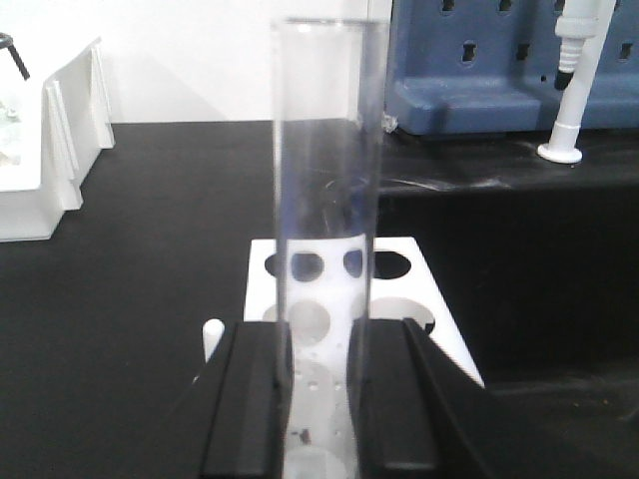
Quick one: depth of point column 425, row 99 (cm)? Leave out the unit. 54.0
Quick one: depth of point column 576, row 72 (cm)? Leave out the unit. 47.4
Quick one: depth of point column 488, row 226 (cm)? Leave out the unit. 48.2
Quick one: depth of point column 388, row 275 (cm)? Leave out the unit. 18.5
Quick one: depth of point column 250, row 54 (cm)? Leave out the unit. 58.8
Quick one: depth of point column 496, row 89 (cm)? Leave out the unit. 57.9
Tell me how far into the scene point column 608, row 242 sits, measured from the camera. In cm, please. Leave out the unit. 51.0
